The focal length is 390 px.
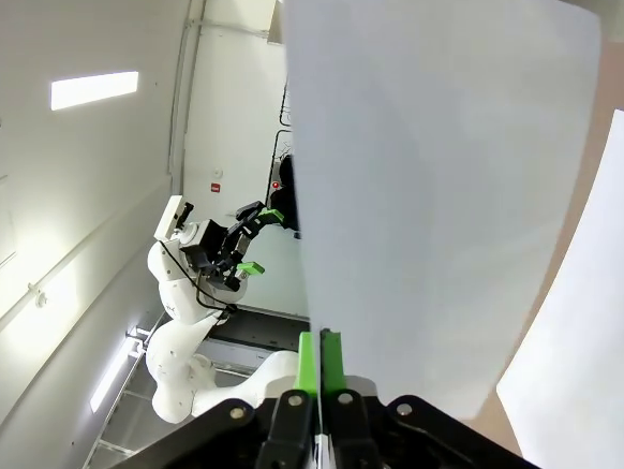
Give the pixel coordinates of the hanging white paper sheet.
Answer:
(435, 184)

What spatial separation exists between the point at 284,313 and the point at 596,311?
5.181m

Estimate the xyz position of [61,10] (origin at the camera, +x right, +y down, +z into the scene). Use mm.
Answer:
(-1535, -1376, 1727)

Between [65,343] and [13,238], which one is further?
[65,343]

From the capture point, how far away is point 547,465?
0.244 metres

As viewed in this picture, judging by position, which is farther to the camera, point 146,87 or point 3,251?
point 146,87

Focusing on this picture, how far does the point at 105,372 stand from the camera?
3.344m

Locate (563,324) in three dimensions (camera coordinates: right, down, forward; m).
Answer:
(0.219, 0.078, 0.282)

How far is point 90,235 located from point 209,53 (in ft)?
7.947

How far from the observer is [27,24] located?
1.475 metres

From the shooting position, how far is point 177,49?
143.86 inches

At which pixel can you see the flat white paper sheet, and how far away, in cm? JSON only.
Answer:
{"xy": [596, 345], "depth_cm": 23.4}

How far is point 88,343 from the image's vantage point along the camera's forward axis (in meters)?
2.964

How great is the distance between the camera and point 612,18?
3.514 feet

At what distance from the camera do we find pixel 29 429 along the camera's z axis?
6.574 ft

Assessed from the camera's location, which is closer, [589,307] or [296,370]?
[589,307]

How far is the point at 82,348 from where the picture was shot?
285.7 cm

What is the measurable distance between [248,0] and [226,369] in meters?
4.185

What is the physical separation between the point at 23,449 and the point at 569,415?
10.279 feet
